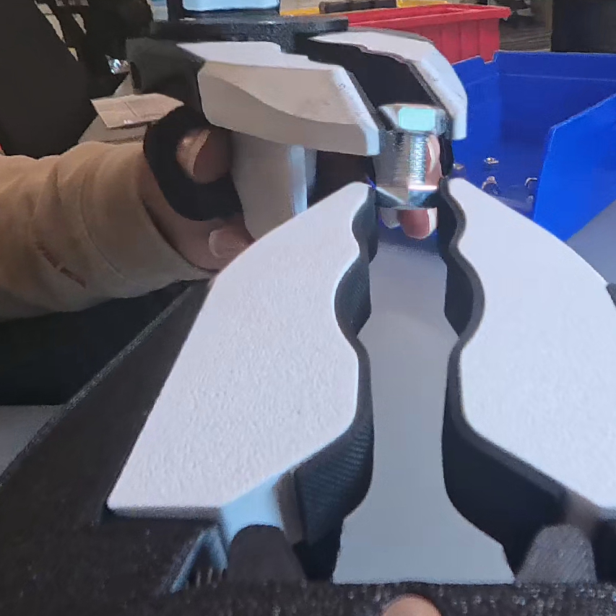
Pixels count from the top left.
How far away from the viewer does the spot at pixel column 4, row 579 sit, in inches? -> 2.7 in
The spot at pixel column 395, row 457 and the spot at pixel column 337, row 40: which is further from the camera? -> the spot at pixel column 395, row 457
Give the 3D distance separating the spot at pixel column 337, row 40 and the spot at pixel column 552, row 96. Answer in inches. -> 19.5 in
